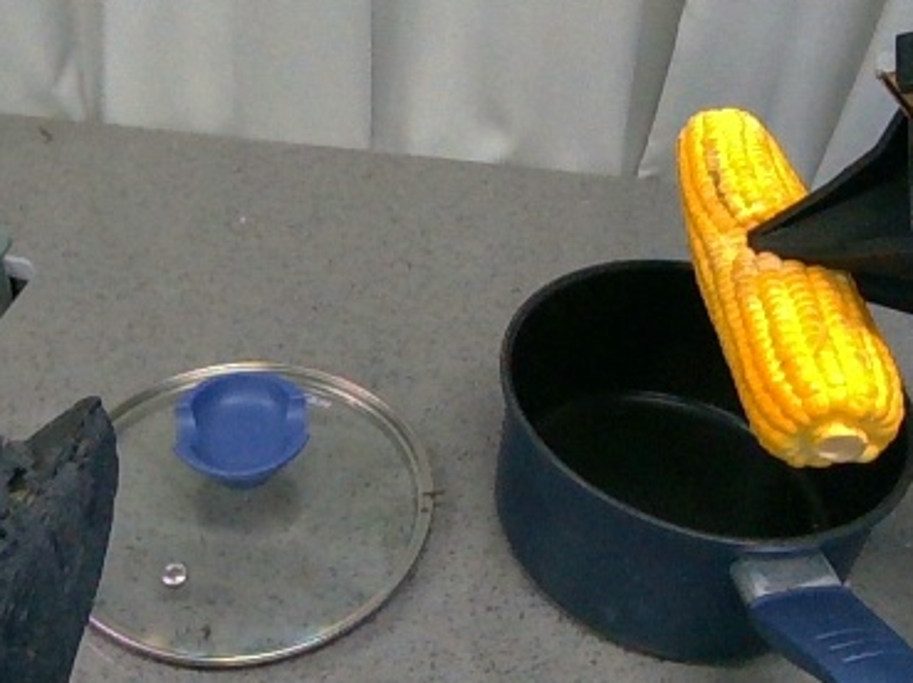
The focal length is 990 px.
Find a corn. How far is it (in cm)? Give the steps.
Location: (807, 352)
Opposite edges: (712, 313), (830, 270)
Span in pixels = √((830 - 712)² + (313 - 270)²) = 126 px
Real span ≈ 4.2 cm
Depth = focal length · real span / span in pixels = 990 · 4.2 / 126 = 33.0 cm
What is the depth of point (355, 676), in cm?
38.2
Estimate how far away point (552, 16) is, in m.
0.659
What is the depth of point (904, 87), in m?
0.274
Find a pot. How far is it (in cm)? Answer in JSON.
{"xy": [691, 548], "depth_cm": 34.5}
